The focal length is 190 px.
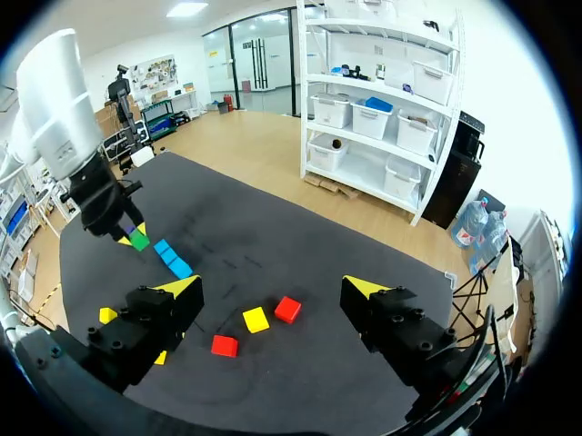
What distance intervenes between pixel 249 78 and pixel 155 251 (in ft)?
12.459

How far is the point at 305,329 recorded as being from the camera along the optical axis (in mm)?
261

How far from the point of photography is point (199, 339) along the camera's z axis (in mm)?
246

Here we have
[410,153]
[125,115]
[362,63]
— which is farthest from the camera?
[125,115]

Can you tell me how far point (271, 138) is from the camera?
2489mm

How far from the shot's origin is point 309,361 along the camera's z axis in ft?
0.724

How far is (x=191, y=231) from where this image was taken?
16.68 inches

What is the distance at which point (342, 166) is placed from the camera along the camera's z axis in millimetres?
1617

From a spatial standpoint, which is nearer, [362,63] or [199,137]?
[362,63]

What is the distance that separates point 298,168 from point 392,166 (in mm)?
932

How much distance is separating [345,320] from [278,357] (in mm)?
122

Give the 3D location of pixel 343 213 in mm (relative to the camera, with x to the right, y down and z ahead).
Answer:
(500, 18, 1438)

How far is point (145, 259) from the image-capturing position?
36.2 cm

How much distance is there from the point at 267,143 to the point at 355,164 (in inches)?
47.77

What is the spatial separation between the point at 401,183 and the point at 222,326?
1449 mm

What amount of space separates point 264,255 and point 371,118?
119.7 cm

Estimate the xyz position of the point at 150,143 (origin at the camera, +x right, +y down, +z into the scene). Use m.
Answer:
(-1.983, -1.049, 2.361)

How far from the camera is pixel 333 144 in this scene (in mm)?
1349

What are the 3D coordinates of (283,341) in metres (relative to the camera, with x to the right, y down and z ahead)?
(0.007, 0.202, 0.248)

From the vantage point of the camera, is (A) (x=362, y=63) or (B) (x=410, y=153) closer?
(B) (x=410, y=153)

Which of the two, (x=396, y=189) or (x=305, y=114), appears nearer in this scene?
(x=396, y=189)

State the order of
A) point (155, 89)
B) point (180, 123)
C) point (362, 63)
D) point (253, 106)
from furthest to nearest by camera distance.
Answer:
point (253, 106)
point (180, 123)
point (155, 89)
point (362, 63)

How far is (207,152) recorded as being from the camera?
2302mm
